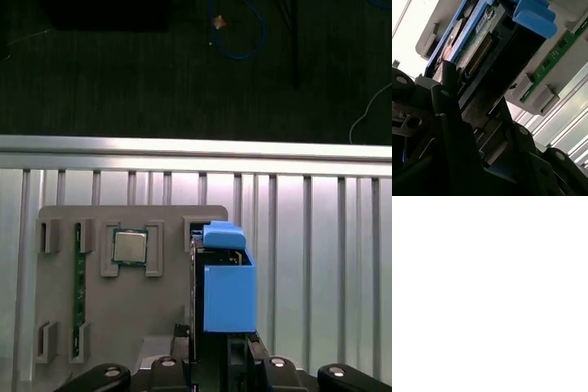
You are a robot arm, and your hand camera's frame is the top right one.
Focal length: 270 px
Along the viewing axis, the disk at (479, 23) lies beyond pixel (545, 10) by 3.4 centimeters.
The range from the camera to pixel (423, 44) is 33.8 centimeters.
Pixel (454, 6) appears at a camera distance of 31.9 centimeters.
